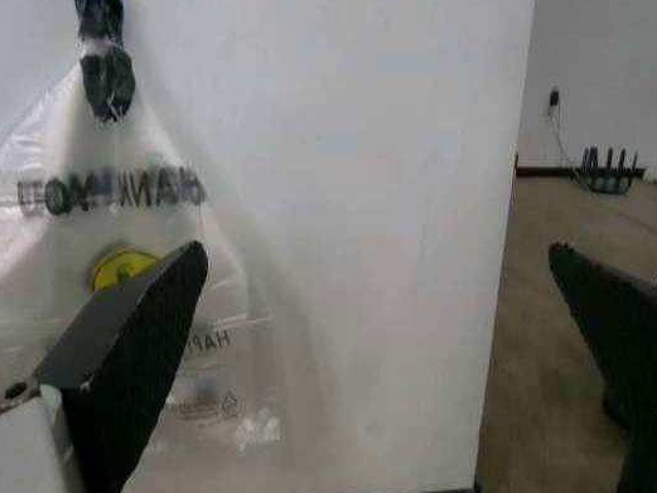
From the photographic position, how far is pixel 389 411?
624 millimetres

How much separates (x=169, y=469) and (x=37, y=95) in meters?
0.413

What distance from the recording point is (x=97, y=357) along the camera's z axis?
74 mm

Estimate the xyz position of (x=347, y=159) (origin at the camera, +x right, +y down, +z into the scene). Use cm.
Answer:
(2.4, -8.4, 52.5)

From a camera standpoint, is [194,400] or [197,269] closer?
[197,269]

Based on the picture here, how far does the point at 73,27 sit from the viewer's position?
0.453 metres

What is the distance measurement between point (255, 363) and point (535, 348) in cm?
93.6

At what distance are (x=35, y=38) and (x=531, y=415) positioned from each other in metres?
1.023

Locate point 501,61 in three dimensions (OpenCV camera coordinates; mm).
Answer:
(220, -177, 517)

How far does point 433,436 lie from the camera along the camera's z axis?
64.6 centimetres

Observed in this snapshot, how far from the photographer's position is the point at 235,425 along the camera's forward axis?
525mm

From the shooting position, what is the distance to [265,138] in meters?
0.506

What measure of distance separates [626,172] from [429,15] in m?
2.987

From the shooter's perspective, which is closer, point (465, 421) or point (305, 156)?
point (305, 156)

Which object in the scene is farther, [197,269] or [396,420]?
[396,420]

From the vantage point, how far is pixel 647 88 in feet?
8.765

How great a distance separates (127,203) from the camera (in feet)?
1.569

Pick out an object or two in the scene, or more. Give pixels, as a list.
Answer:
- bag [109,279]
